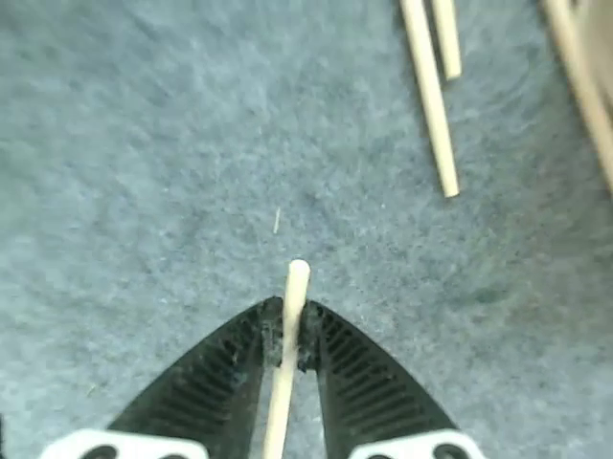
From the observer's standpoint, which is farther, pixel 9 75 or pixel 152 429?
pixel 9 75

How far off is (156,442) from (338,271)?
8.3 centimetres

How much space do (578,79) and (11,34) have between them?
0.177m

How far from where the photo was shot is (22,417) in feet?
0.527

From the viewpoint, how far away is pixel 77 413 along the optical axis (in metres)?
0.159

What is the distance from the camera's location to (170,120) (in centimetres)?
13.9

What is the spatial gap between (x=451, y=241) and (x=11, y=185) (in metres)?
0.149

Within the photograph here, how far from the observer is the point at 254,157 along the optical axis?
0.140 meters

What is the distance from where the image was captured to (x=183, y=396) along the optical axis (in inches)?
3.49

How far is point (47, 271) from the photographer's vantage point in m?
0.151

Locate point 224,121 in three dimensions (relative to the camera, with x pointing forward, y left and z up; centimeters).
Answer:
(13.9, 3.0, 3.5)

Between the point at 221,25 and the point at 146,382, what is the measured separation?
12.4cm

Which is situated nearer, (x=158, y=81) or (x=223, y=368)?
(x=223, y=368)

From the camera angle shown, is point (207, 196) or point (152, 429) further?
point (207, 196)

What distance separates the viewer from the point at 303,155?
0.140 meters

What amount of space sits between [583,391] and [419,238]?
0.080 metres

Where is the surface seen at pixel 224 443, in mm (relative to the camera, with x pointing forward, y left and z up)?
(79, 17, -39)

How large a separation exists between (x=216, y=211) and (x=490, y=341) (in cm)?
10.3

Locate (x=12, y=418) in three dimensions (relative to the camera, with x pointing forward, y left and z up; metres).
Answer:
(0.161, 0.114, -0.071)

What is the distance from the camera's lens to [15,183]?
0.477ft

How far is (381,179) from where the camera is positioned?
0.140 meters
